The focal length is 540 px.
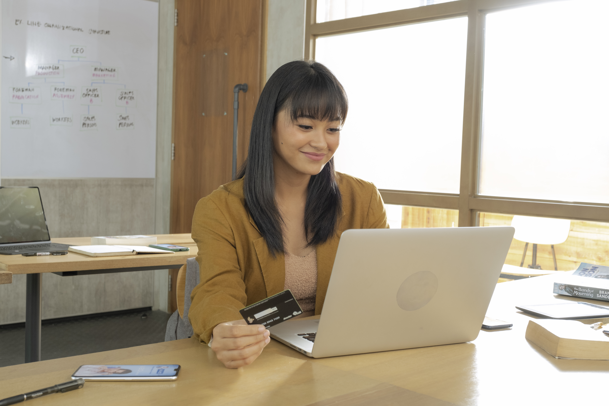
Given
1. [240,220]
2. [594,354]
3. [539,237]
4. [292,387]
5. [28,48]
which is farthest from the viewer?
[28,48]

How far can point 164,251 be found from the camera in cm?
237

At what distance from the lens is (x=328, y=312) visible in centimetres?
94

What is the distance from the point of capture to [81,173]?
153 inches

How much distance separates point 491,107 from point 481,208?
48 centimetres

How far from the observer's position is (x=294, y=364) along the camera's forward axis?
3.22 ft

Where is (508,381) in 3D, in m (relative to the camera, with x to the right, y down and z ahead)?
(0.35, 0.31, 0.93)

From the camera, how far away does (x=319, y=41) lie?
11.0 feet

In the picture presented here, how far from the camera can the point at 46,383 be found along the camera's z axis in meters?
0.86

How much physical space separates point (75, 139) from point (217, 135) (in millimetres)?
1011

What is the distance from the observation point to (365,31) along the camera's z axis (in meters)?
3.12

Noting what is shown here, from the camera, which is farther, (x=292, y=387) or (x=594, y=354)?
(x=594, y=354)

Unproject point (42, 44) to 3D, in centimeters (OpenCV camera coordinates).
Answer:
(-176, -107, 365)

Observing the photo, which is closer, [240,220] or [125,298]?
[240,220]

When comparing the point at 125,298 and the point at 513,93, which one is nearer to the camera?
the point at 513,93

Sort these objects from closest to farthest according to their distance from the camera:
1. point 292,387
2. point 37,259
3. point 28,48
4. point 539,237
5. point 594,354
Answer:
point 292,387
point 594,354
point 37,259
point 539,237
point 28,48

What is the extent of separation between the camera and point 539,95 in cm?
245

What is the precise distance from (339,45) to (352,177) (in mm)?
1801

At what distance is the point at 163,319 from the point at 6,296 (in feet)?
3.45

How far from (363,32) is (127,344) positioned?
237cm

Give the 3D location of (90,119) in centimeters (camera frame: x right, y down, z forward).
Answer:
(-153, -60, 388)

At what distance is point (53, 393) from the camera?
2.70 ft

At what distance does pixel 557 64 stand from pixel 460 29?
528 millimetres
